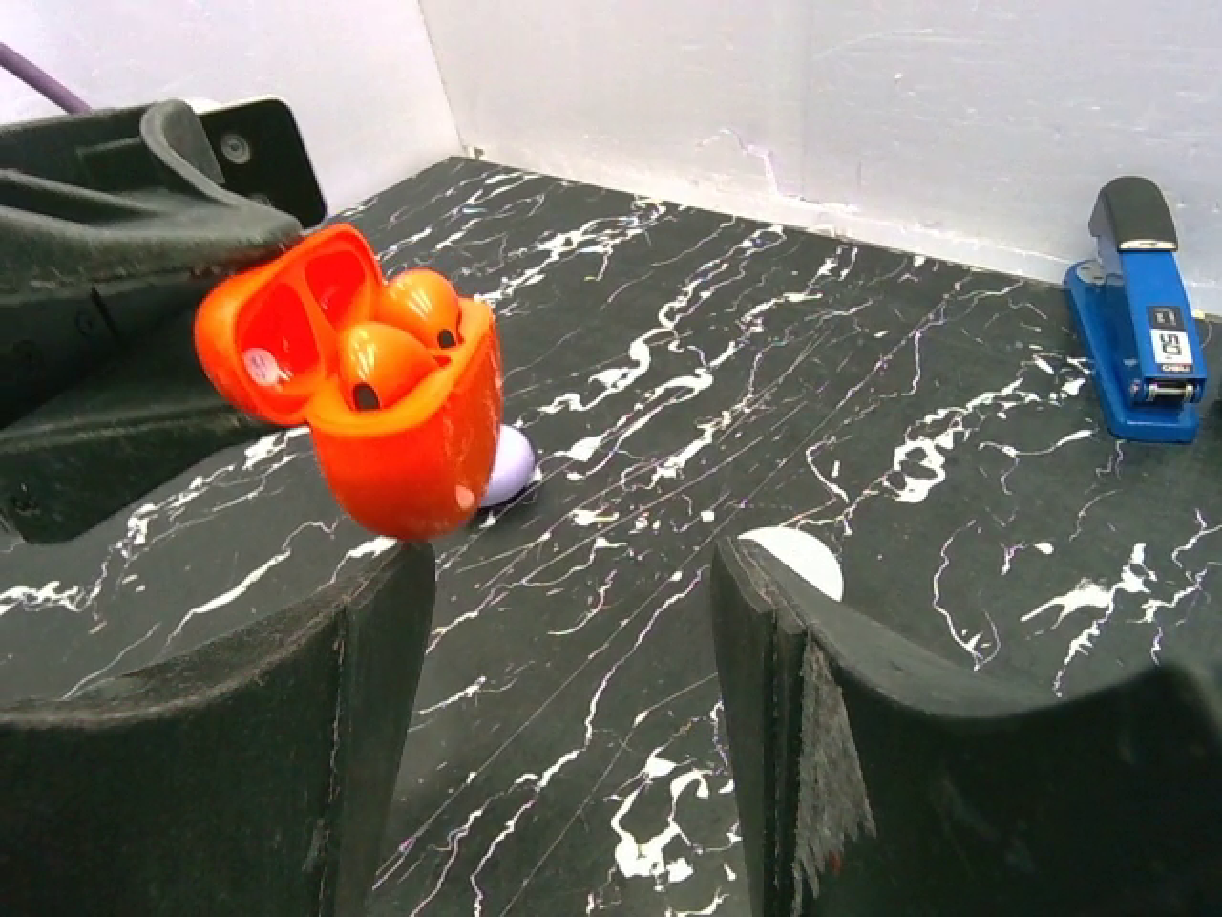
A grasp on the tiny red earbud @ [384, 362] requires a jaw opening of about 0.013 m.
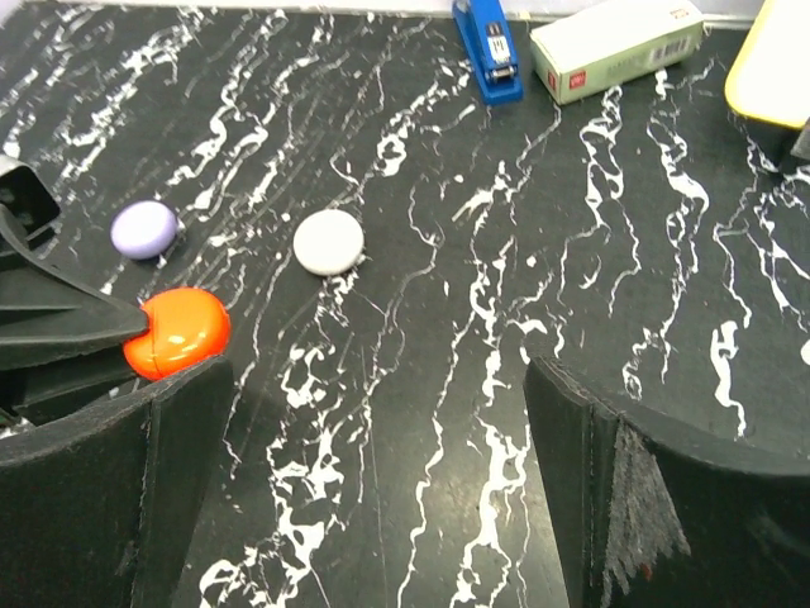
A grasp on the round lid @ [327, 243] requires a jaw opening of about 0.050 m.
